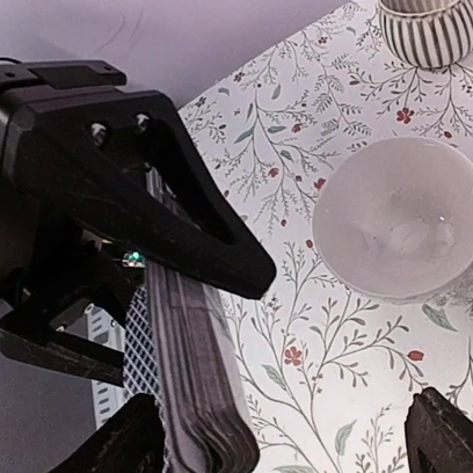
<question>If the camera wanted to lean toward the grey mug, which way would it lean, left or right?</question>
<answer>Right</answer>
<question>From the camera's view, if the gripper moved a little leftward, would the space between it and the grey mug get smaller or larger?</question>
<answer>Larger</answer>
